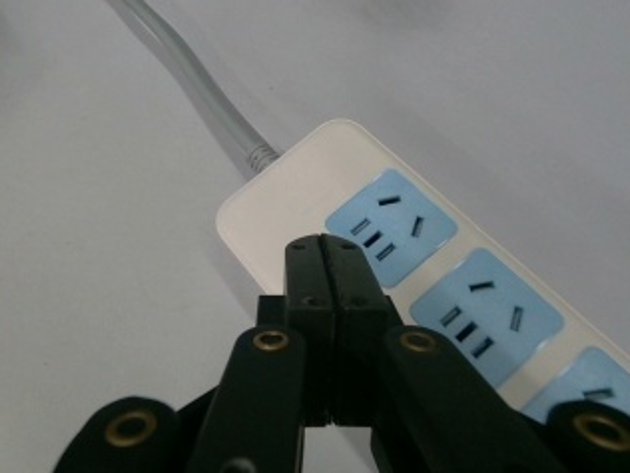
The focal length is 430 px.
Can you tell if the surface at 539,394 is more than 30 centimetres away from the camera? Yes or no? no
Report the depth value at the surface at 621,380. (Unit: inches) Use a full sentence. Seen from the camera, the surface at 621,380 lies at a depth of 5.2 inches.
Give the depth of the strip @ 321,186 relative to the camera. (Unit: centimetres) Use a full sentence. The camera sees the strip @ 321,186 at a depth of 16.5 centimetres.
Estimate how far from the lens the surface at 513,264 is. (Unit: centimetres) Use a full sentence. The surface at 513,264 sits 14.8 centimetres from the camera.
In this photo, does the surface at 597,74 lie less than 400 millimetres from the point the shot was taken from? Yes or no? yes
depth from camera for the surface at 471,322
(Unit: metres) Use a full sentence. The surface at 471,322 appears at a camera distance of 0.141 metres.
